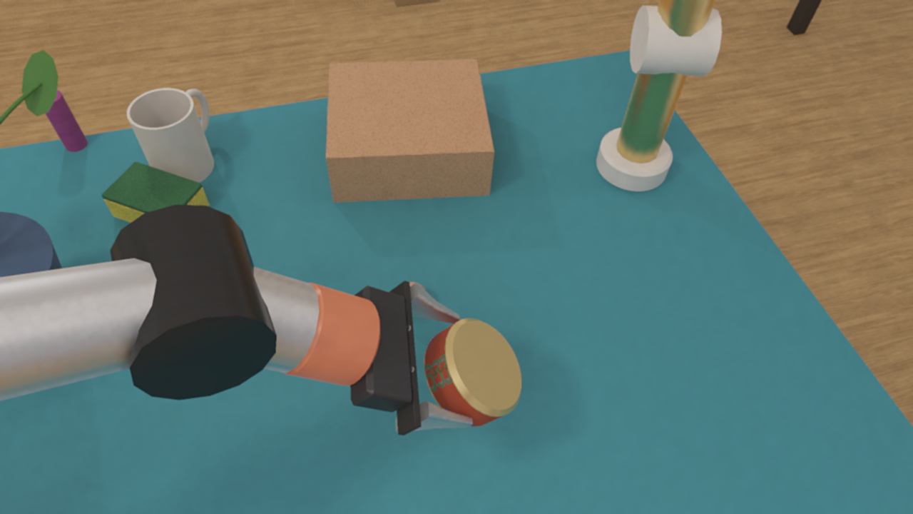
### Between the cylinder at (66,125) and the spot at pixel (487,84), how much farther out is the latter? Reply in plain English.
It's 0.150 metres deeper.

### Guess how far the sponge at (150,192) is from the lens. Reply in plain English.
Around 0.781 metres.

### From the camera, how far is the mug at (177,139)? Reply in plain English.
Close to 0.783 metres.

